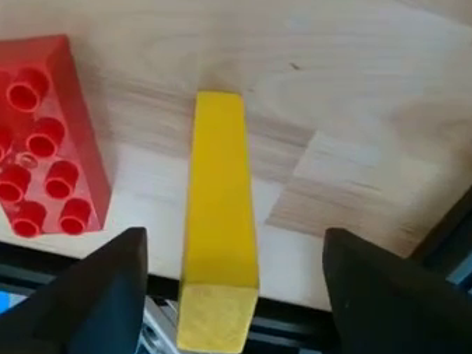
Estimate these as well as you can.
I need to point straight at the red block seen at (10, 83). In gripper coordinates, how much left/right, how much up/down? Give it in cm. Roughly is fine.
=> In the gripper's own frame, pointing the fingers straight at the red block seen at (10, 83) calls for a shift of 6 cm to the left and 3 cm up.
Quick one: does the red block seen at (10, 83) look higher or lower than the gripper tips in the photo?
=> In the photo, the red block seen at (10, 83) appears higher than the gripper tips.
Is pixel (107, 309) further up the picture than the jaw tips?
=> No.
